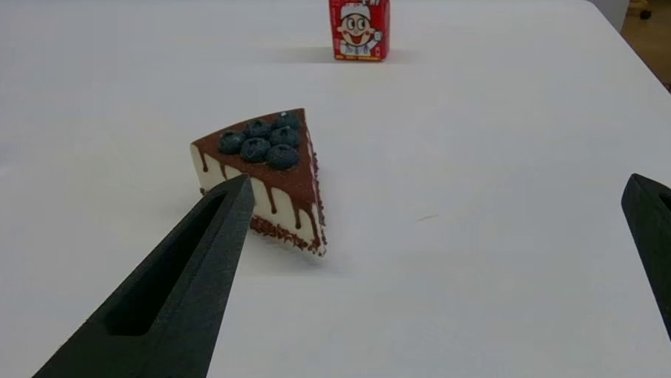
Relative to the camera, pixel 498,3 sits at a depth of 61.4 centimeters.
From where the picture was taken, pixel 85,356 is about 7.6 centimeters away.
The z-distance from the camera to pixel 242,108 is 40.4 centimeters.
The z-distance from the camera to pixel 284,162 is 22.0 centimeters.
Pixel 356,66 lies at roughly 46.6 centimeters from the camera.
